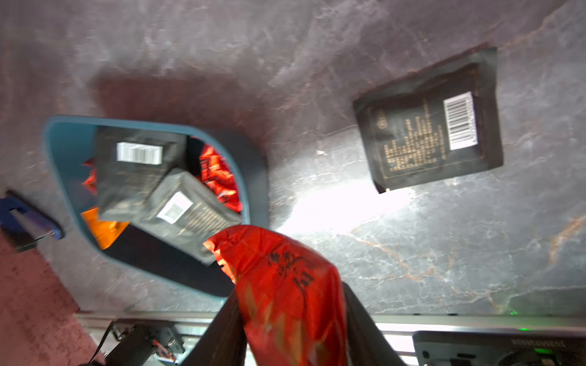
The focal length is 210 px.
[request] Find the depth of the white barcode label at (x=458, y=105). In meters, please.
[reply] Around 0.146 meters.
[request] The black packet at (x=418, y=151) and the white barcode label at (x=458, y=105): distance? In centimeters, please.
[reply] Around 3.8 centimeters.
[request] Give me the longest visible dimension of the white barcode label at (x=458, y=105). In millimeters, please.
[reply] That's around 36 millimeters.
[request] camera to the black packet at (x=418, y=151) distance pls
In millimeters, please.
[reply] Approximately 164 millimeters.
